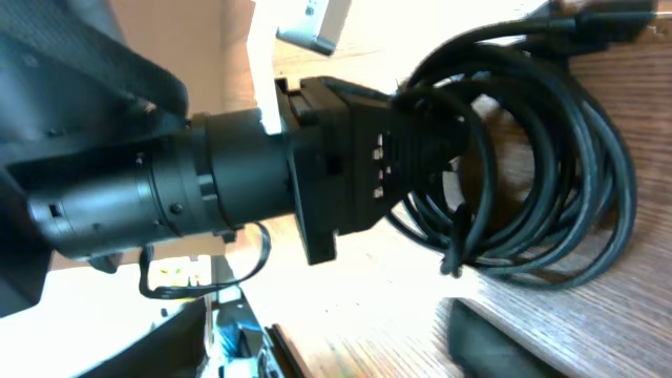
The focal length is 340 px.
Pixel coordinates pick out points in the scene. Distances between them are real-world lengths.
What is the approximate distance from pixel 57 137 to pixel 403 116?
13.4 centimetres

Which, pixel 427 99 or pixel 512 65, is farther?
pixel 427 99

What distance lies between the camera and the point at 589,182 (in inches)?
4.76

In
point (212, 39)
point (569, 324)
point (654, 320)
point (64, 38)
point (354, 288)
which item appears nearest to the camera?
point (64, 38)

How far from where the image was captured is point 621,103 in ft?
0.436

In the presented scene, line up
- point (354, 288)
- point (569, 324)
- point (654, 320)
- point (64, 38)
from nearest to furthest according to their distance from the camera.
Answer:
point (64, 38), point (654, 320), point (569, 324), point (354, 288)

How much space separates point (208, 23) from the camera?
762 millimetres

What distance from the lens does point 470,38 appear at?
5.64 inches

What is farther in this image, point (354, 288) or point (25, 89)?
point (354, 288)

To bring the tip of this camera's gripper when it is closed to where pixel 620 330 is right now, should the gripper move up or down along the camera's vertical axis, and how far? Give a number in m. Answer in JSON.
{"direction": "down", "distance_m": 0.023}

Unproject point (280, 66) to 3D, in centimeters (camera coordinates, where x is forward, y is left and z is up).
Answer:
(45.3, 6.9, 16.2)

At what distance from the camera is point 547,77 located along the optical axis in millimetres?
121

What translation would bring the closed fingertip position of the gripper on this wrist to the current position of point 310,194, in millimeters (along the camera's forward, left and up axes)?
(36, 8, 32)

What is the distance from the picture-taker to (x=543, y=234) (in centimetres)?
14.8

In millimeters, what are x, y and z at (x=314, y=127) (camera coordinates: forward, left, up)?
(125, 7, 22)

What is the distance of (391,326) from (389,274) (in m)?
0.042

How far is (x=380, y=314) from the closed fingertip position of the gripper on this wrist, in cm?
21.0

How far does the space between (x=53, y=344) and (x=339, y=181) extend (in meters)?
2.676

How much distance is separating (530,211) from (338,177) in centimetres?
8.6

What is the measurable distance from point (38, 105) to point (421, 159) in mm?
149

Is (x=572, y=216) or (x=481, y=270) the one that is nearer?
(x=572, y=216)

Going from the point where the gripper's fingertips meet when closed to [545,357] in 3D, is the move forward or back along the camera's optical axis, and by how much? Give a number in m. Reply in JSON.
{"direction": "back", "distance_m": 0.033}

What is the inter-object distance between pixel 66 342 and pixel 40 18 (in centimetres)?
265.3

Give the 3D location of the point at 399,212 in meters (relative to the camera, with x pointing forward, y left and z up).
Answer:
(0.254, -0.050, -0.018)

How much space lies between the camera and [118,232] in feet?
0.453

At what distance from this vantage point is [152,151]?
137 millimetres

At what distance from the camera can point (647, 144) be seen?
12.7cm
